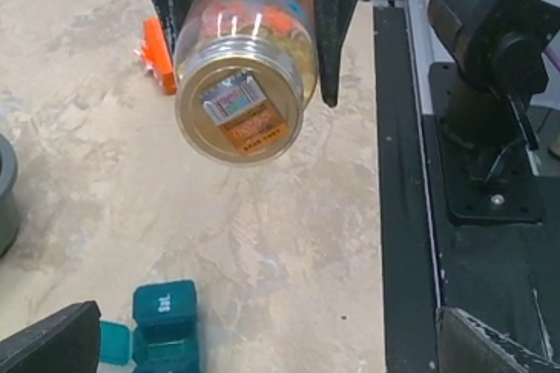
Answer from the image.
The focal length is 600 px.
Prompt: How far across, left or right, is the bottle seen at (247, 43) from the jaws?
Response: 0.7 centimetres left

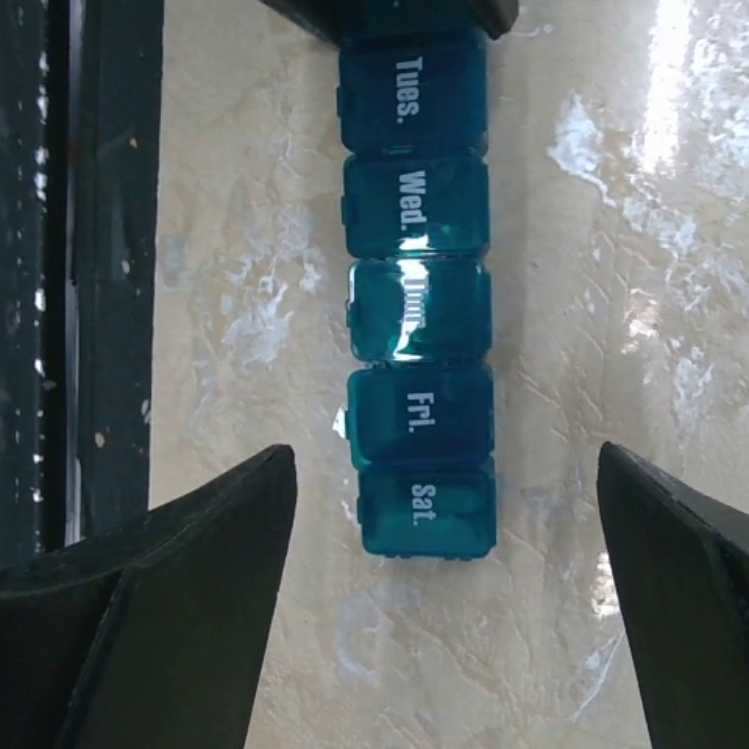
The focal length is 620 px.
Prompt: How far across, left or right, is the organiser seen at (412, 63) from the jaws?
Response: 0.9 centimetres left

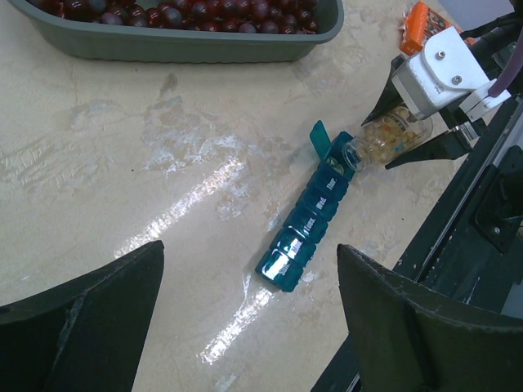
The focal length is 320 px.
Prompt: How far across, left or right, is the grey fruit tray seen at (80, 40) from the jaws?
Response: 15.6 centimetres left

